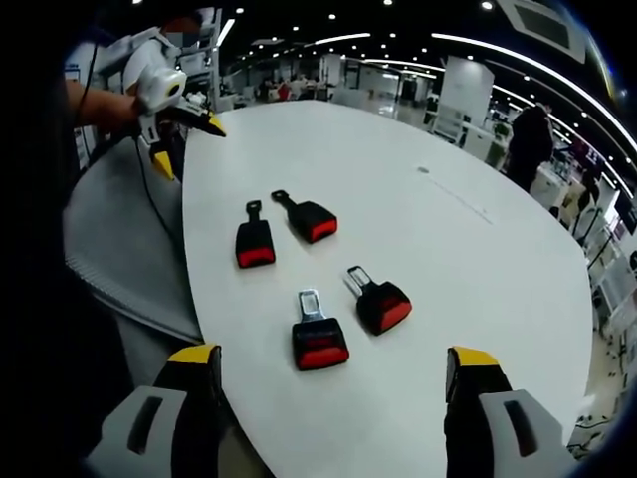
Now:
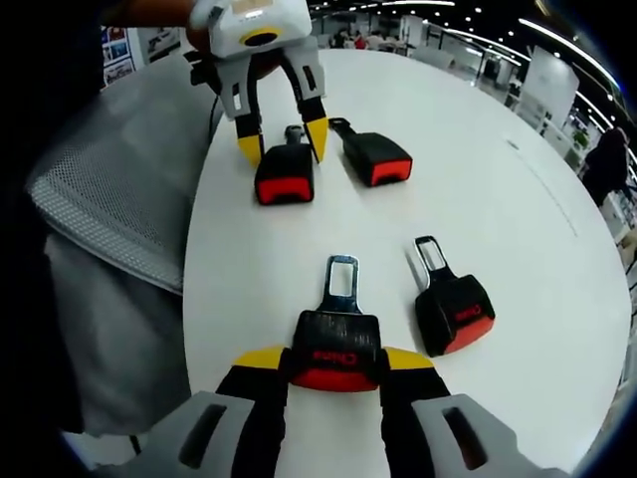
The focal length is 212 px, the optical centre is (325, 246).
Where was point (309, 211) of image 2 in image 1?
[274, 267]
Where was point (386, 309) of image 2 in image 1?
[339, 315]
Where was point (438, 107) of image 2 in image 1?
[356, 155]
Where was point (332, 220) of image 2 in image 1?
[292, 270]
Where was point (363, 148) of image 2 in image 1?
[302, 216]
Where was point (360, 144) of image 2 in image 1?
[299, 213]
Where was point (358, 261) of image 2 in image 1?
[316, 291]
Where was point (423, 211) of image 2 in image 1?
[350, 250]
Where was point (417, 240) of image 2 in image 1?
[349, 270]
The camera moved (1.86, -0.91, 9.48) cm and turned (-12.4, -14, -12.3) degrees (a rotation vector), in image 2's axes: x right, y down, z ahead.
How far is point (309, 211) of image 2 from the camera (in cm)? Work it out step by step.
Same point in image 1: (274, 267)
Lens distortion: small
Corrected for the turn = (274, 267) rotated by (12.4, 14, 12.3) degrees = (328, 215)
Disparity in x = 328 − 309 = 19 px
Pixels from centre = 328 − 325 = 3 px
Depth = (focal length × move right − pixels from centre × move ahead) ÷ disparity = (212 × 1.86 − 3 × 9.48) ÷ 19 = (394.32 − 28.44) ÷ 19 = 365.88 ÷ 19 = 19.3 cm
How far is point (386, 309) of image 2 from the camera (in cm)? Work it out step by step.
Same point in image 1: (339, 315)
Lens distortion: small
Corrected for the turn = (339, 315) rotated by (12.4, 14, 12.3) degrees = (380, 276)
Disparity in y = 276 − 309 = -33 px
Pixels from centre = 276 − 246 = 30 px
Depth = (focal length × move down − pixels from centre × move ahead) ÷ disparity = (212 × (-0.91) − 30 × 9.48) ÷ (-33) = (-192.92 − 284.4) ÷ (-33) = -477.32 ÷ (-33) = 14.5 cm
